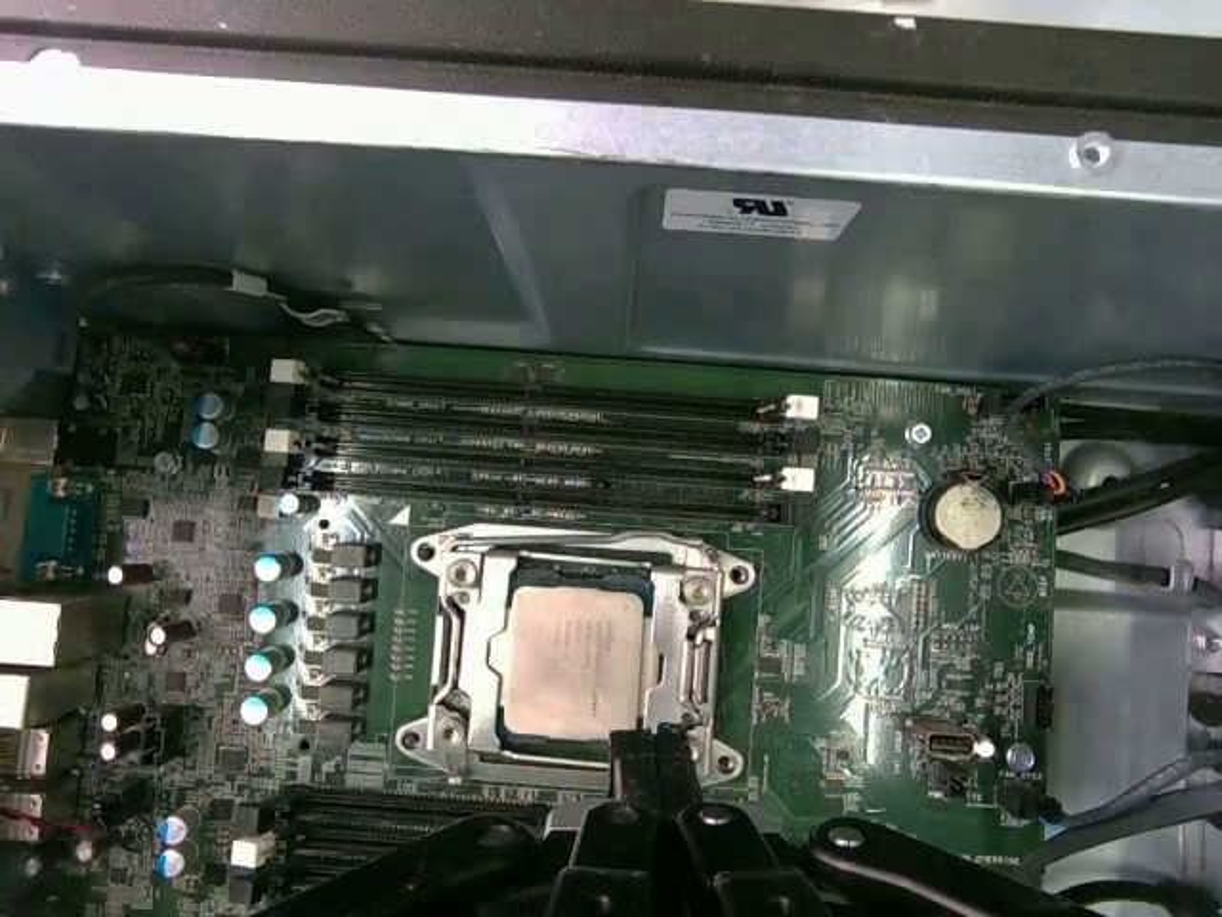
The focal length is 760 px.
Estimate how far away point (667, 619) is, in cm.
22.0
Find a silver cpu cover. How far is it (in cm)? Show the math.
Pixel: (569, 660)
Edge pixels: (436, 647), (714, 667)
Apparent size = sqrt((714 - 436)^2 + (667 - 647)^2) = 279 px
True size ≈ 8.1 cm
Distance = focal length * true size / apparent size = 760 * 8.1 / 279 = 22.1 cm
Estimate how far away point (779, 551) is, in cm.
22.8
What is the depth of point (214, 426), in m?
0.222
